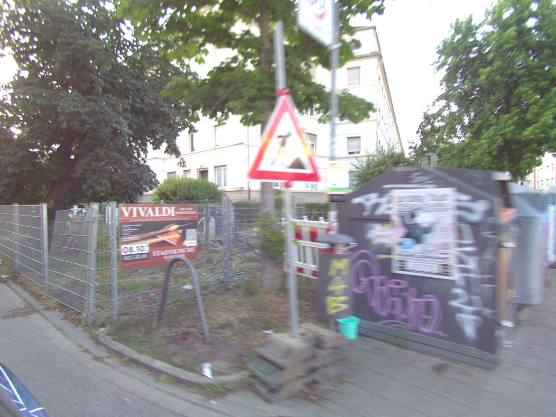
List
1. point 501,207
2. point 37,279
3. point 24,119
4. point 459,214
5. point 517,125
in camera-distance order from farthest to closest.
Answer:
point 517,125 → point 24,119 → point 37,279 → point 459,214 → point 501,207

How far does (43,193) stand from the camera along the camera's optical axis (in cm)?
1164

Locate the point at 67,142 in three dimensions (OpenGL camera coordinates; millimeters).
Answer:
(-6116, 1871, -10158)

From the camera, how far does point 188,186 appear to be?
64.5 ft

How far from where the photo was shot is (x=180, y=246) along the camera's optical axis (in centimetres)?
516

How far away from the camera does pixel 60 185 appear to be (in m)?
10.8

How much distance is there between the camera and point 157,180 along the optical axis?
9.95 m

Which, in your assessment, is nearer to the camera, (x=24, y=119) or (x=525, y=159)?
(x=24, y=119)

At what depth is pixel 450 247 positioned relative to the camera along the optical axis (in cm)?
315

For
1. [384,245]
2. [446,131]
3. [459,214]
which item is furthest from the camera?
[446,131]

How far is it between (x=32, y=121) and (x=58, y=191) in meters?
2.27

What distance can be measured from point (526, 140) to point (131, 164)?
51.5 ft

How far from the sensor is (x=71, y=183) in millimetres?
10881

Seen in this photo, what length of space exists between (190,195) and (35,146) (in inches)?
395

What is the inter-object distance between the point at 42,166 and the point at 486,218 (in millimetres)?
11187

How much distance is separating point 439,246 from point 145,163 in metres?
9.10

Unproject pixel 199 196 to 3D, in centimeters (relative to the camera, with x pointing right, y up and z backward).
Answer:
(-437, 65, -1941)

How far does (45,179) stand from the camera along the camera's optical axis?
10481 mm

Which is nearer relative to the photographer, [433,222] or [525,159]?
[433,222]

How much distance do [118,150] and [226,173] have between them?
15.9 meters

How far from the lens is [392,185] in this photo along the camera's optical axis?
343 centimetres

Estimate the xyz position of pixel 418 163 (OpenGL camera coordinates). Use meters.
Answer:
(1.34, 0.42, -3.29)
